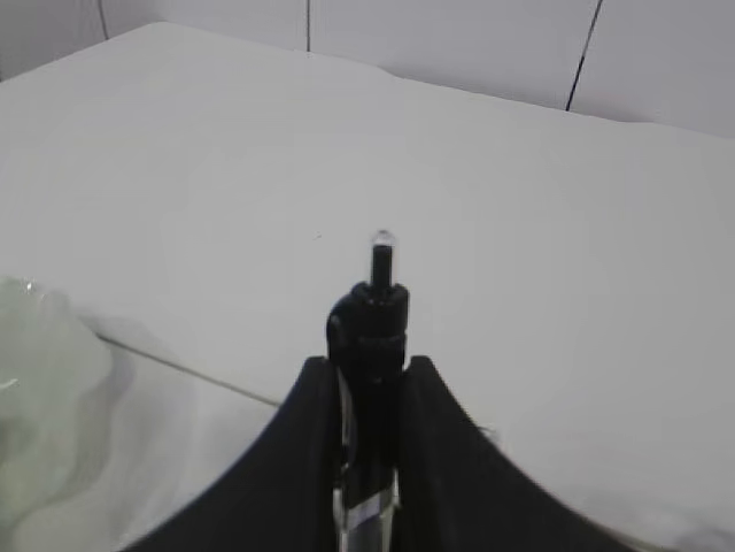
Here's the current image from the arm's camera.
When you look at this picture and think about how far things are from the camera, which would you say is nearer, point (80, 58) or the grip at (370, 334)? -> The grip at (370, 334).
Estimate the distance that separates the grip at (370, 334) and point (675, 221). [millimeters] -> Roughly 563 mm.
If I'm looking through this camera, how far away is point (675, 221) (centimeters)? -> Roughly 57.3 cm.
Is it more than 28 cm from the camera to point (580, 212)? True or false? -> True.
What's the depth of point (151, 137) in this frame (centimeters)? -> Roughly 66.5 cm.
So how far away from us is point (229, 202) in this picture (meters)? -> Roughly 0.564 m.
